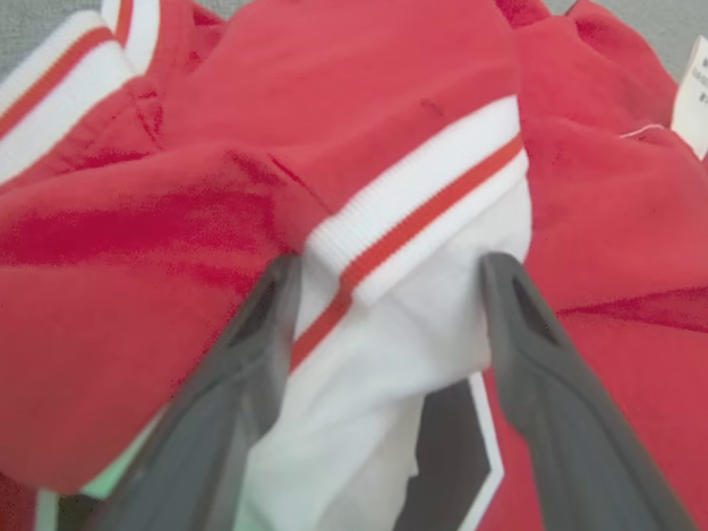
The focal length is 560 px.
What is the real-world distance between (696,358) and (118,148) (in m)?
0.154

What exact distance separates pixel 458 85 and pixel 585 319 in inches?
2.57

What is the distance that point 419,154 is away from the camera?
11.2cm

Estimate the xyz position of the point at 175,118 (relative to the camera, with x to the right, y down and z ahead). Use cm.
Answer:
(-4.5, -3.7, 14.0)

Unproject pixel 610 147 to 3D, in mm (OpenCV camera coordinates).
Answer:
(72, -33, 150)

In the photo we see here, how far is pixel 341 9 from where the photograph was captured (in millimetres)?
154

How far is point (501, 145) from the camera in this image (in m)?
0.117

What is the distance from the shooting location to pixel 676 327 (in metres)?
0.141

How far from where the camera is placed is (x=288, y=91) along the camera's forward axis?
129mm

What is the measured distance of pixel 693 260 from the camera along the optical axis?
0.455 ft

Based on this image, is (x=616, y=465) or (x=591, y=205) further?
(x=591, y=205)

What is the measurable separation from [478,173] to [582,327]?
50mm

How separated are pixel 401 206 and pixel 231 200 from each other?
3.4 cm

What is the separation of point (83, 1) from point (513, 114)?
6.25 inches

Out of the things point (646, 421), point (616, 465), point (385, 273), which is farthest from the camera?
point (646, 421)

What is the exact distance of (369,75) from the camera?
12.9 cm

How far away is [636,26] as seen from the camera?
31.0 centimetres

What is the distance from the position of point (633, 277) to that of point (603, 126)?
0.206 ft

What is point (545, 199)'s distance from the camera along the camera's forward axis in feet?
0.441

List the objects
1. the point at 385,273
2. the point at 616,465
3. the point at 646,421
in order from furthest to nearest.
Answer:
the point at 646,421, the point at 385,273, the point at 616,465

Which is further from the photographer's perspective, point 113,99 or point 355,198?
point 113,99

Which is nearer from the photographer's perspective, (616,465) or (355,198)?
(616,465)

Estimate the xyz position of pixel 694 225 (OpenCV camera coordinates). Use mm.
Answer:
(95, -11, 146)
